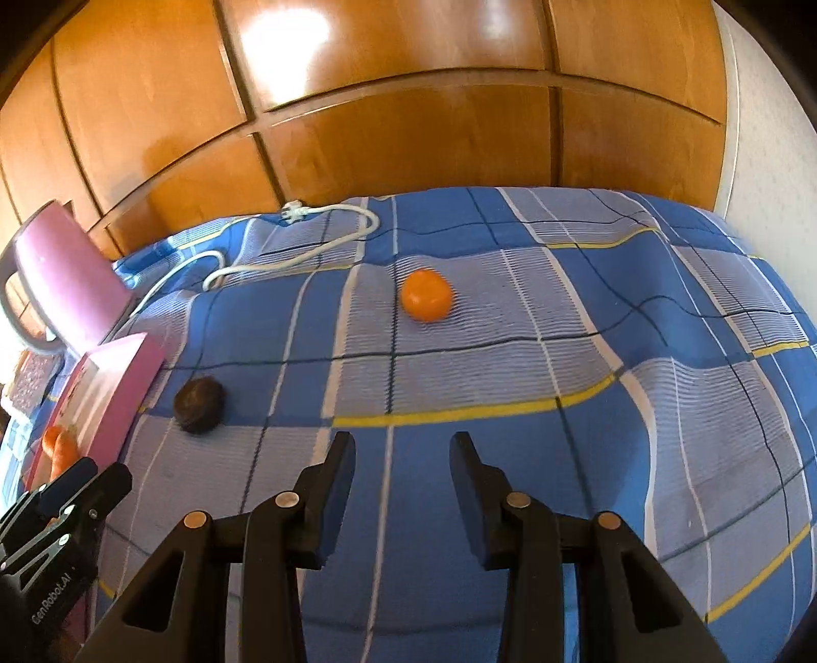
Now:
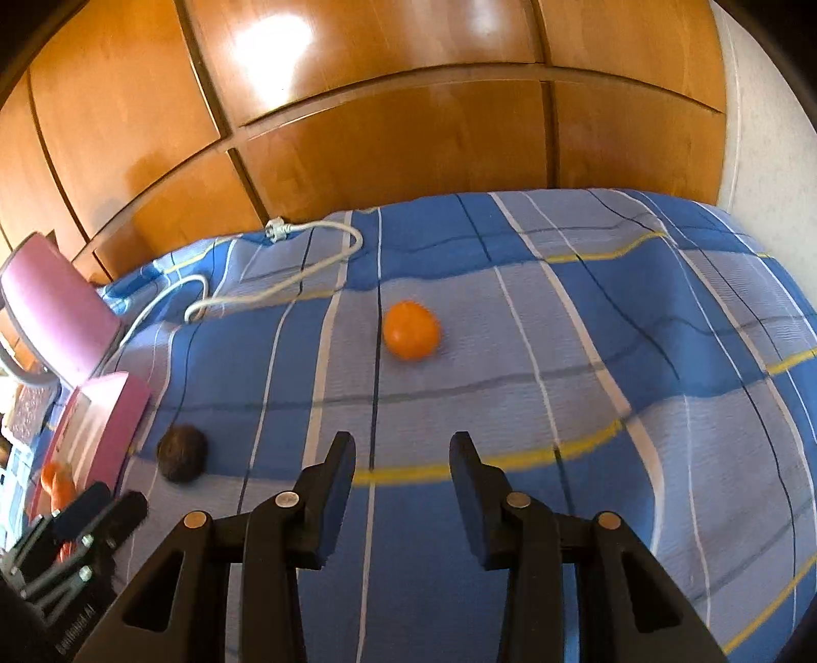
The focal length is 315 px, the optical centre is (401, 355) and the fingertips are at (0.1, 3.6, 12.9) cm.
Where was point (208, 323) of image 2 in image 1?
[229, 290]
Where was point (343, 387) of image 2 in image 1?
[362, 345]
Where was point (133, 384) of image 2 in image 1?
[149, 346]
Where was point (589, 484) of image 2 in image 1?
[587, 423]
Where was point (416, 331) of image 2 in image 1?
[432, 295]
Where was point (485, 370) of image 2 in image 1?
[493, 333]
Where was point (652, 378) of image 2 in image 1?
[642, 343]
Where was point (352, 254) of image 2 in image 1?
[368, 234]
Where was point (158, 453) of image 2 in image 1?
[175, 405]
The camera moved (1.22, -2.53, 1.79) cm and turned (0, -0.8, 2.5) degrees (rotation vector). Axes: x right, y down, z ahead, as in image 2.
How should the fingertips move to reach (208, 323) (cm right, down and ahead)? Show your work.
Same point in image 1: (229, 290)
Lens distortion: too large to triangulate
Depth ≈ 24.8 cm
Right of the camera ≈ -17.6 cm
Down from the camera ≈ -3.0 cm
From the fingertips = (right, down, depth) - fingertips = (-17.6, -3.0, 24.8) - (0.1, 3.6, 12.9) = (-17.7, -6.6, 11.9) cm
Between the fingers? no
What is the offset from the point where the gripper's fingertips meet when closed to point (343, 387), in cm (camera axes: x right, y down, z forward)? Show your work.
Same point in image 1: (362, 345)
Lens distortion: small
With the camera's turn undone = (362, 345) rotated by (0, 0.8, -2.5) degrees = (366, 347)
Parallax in y = 347 - 387 = -40 px
Pixels from centre = 347 - 355 = -8 px
Depth = (focal length · move down - pixels from centre · move ahead) / parallax = (315 · (-2.53) - (-8) · 1.79) / (-40) = (-796.95 - (-14.32)) / (-40) = -782.63 / (-40) = 19.6 cm
Right of the camera = (x - centre x) · depth / focal length = (343 - 401) · 19.6 / 315 = -3.6 cm
Down from the camera = (y - centre y) · depth / focal length = (387 - 355) · 19.6 / 315 = 2.0 cm
From the fingertips = (right, down, depth) - fingertips = (-3.6, 2.0, 19.6) - (0.1, 3.6, 12.9) = (-3.7, -1.6, 6.7) cm
Between the fingers? no
